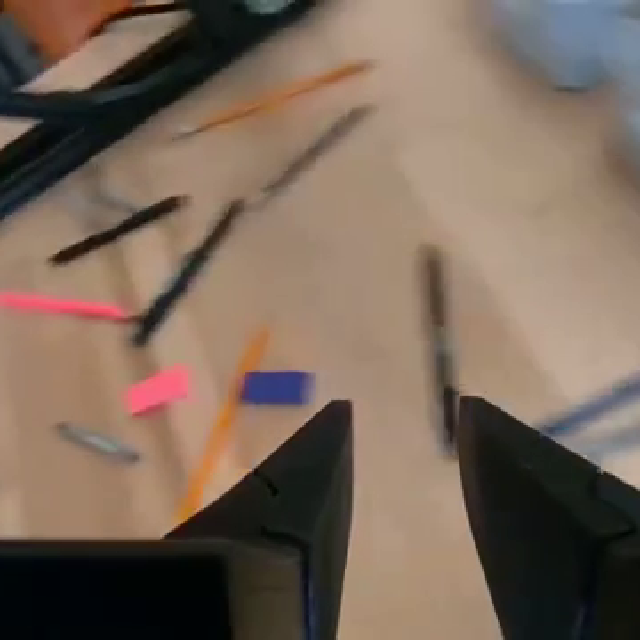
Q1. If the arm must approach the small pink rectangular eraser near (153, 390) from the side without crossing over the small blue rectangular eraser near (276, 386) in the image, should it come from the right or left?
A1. left

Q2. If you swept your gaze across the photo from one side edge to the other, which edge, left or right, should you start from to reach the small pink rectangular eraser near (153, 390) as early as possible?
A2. left

